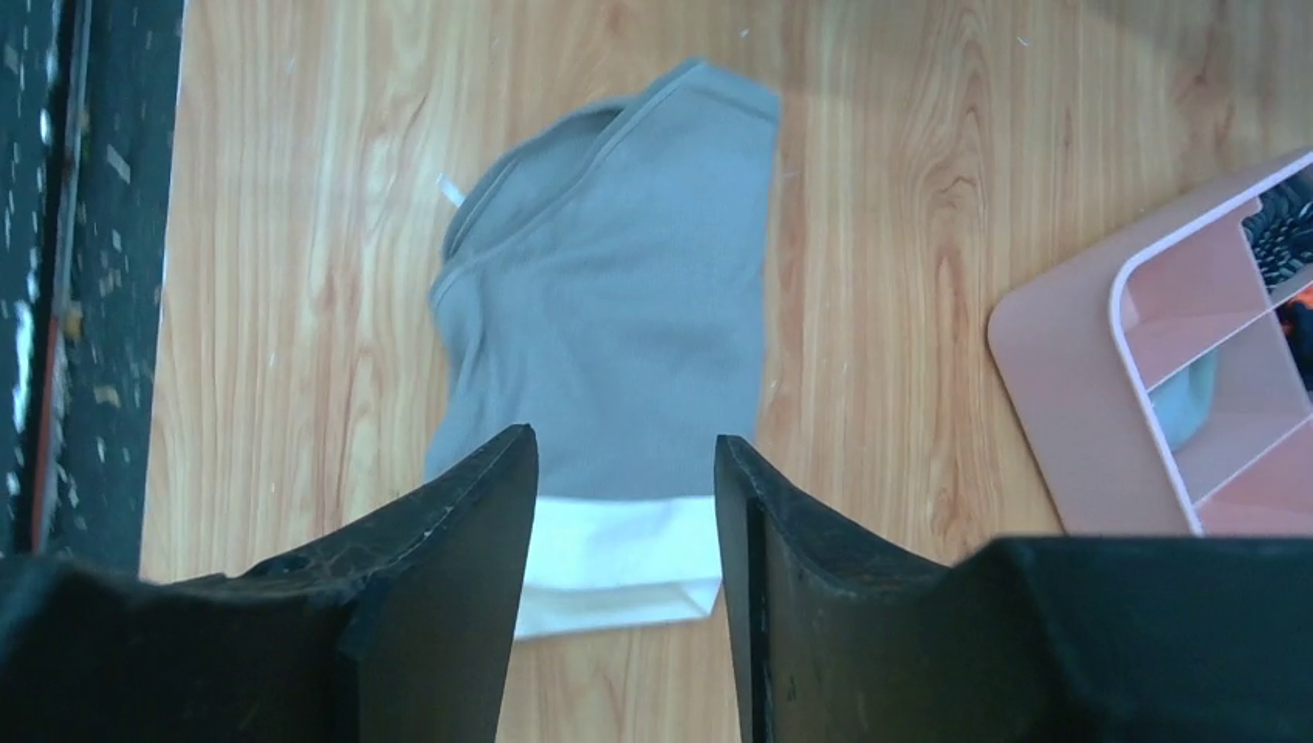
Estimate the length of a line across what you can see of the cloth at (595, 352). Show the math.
Actual size ≈ 23.2 cm
Endpoints: (579, 629), (610, 101)
Size in the image = √((610 - 579)² + (629 - 101)²) = 529 px
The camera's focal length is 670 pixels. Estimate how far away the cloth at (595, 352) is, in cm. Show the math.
Distance from the camera = focal length · actual size / size in the image = 670 · 23.2 / 529 = 29.4 cm
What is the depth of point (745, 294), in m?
0.307
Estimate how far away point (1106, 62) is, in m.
0.393
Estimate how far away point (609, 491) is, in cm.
26.8
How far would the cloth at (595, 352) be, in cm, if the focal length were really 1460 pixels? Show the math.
Distance from the camera = focal length · actual size / size in the image = 1460 · 23.2 / 529 = 64.0 cm
